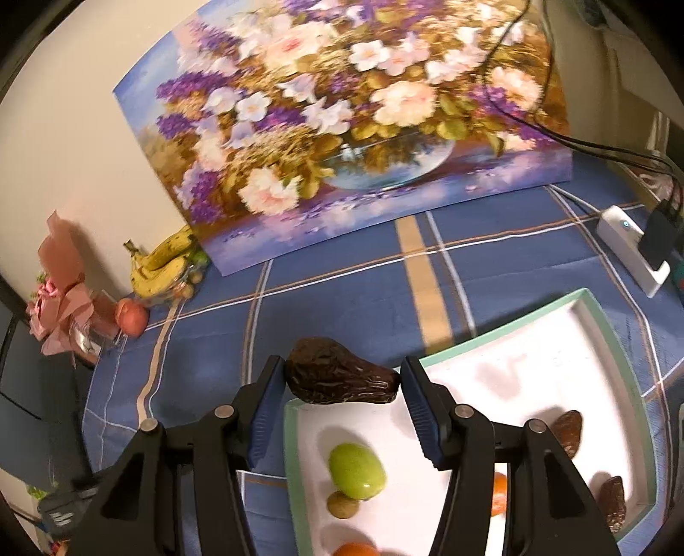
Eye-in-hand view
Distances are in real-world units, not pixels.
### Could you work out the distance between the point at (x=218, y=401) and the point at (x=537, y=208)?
~45.1 centimeters

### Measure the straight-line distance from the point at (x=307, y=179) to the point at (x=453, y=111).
~19.5 centimeters

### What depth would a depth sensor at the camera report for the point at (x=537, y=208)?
~24.7 centimeters

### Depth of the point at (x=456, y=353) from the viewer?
~18.3 centimeters

